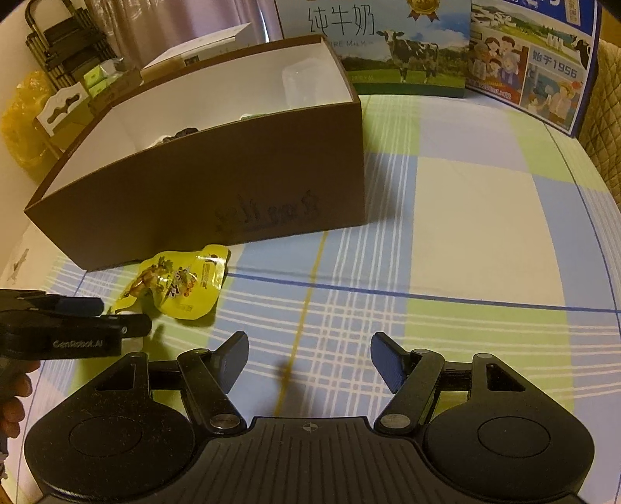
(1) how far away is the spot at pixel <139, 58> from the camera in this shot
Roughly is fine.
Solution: 113 cm.
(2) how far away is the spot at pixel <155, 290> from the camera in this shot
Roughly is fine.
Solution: 22 cm.
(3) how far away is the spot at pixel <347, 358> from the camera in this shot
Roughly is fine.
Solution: 19 cm.
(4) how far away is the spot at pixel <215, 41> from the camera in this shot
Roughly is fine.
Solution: 32 cm.
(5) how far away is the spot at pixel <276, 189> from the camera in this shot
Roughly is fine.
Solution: 21 cm.
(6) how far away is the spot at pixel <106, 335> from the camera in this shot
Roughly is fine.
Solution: 15 cm.
